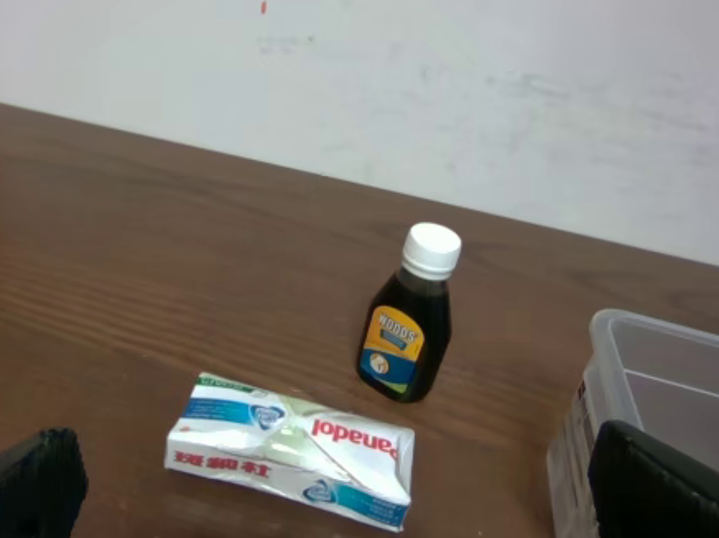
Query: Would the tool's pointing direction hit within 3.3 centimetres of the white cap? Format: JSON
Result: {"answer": false}
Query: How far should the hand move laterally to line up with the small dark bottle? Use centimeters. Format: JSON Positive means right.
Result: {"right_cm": 4.8}
